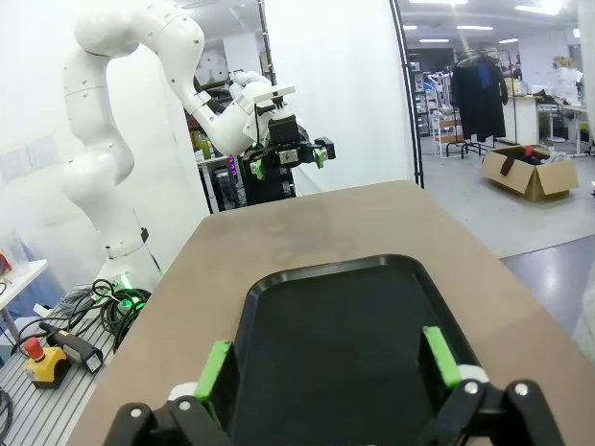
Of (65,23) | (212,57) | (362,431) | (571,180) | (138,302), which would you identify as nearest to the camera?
(362,431)

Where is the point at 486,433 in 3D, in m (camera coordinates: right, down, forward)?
(0.061, 0.067, 0.084)

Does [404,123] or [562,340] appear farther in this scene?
[404,123]

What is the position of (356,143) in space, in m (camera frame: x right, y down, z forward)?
(0.398, -0.540, 2.269)

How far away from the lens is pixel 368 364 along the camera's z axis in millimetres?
347

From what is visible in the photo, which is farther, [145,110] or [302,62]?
[302,62]

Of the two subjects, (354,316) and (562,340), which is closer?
(562,340)

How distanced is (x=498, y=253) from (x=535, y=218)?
770 millimetres

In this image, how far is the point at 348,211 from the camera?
0.776 meters

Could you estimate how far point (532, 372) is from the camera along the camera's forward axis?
273 millimetres

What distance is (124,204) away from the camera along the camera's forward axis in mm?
732

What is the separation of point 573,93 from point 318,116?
199.26 inches

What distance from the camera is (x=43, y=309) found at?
1200mm

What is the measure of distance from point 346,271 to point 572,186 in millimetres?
3276

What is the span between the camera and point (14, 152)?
159.5 centimetres

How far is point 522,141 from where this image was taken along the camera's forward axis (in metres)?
4.061

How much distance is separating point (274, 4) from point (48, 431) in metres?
2.420

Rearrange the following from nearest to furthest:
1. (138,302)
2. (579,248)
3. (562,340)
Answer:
(562,340), (138,302), (579,248)

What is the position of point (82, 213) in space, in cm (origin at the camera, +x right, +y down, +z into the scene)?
(-127.4, -6.5, 176.5)

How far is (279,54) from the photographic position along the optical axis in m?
2.078

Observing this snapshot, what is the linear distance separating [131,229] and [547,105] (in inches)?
232.62

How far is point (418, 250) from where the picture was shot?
0.556 metres

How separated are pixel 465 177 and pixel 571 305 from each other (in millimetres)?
2411
